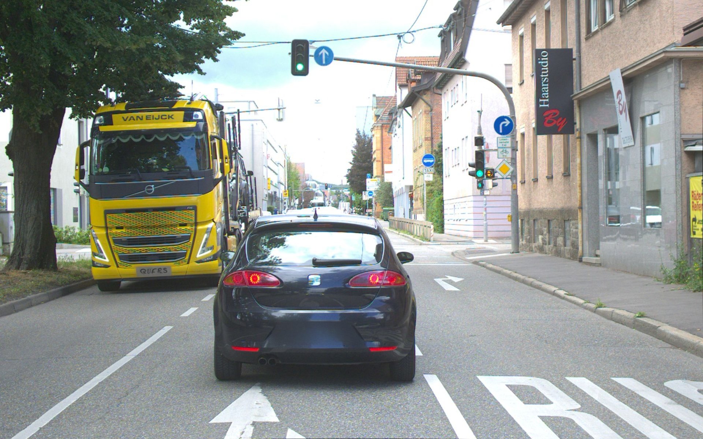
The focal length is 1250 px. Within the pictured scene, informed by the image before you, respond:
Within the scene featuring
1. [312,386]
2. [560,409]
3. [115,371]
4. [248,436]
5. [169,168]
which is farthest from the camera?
[169,168]

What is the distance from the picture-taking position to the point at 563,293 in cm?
2186

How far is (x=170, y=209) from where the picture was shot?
78.4 ft

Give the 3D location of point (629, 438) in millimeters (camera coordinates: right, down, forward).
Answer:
(1904, 1506, 8511)

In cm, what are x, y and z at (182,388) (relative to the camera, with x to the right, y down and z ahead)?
(-141, 146, 1063)

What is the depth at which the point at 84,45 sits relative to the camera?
26.7 m

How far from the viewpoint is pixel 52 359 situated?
1326cm

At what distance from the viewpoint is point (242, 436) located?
827 cm

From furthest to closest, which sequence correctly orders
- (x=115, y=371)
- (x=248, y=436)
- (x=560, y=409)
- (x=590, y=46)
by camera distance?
(x=590, y=46), (x=115, y=371), (x=560, y=409), (x=248, y=436)

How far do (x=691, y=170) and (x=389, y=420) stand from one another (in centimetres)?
1362

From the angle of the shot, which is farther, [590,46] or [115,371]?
[590,46]

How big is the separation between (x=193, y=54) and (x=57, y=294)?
21.0 feet

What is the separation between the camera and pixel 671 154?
880 inches

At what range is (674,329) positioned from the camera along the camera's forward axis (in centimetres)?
1480

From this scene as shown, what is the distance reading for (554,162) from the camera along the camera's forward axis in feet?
113

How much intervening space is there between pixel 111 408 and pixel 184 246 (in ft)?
46.9

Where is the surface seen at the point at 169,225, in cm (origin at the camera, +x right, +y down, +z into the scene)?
(-343, 19, 2394)

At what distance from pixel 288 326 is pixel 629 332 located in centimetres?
732

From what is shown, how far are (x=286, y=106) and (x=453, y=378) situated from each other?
42532 millimetres

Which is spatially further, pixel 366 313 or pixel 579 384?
pixel 579 384

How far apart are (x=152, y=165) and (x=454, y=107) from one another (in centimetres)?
3969

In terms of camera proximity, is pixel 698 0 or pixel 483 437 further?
pixel 698 0

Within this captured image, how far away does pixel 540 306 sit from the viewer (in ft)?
65.6
